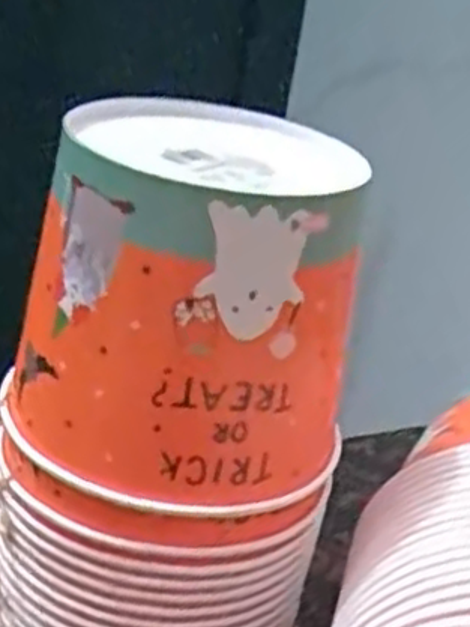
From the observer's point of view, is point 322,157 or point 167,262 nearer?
point 167,262

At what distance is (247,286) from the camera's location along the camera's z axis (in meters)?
0.372

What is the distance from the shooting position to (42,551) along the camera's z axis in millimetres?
431

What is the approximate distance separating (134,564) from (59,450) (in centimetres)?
6.0

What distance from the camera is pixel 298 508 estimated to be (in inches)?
17.07

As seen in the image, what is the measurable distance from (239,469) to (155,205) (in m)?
0.117

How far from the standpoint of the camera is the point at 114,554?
409mm

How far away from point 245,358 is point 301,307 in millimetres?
30

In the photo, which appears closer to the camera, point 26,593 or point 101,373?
point 101,373

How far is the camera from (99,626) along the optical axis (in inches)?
16.88

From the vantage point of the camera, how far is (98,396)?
0.391 metres

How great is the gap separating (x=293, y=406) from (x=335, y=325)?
39 mm

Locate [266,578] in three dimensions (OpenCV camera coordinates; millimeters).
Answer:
(15, 124, 442)

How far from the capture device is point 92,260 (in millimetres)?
383

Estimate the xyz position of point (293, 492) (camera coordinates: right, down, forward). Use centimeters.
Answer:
(2.6, 8.0, 42.5)

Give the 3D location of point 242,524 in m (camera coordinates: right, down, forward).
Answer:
(0.003, 0.092, 0.414)

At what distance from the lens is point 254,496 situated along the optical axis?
0.409m

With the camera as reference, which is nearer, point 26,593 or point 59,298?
point 59,298

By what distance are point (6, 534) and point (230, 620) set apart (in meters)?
0.114

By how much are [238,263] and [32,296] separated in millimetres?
105

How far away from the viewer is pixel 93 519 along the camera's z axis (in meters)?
0.410
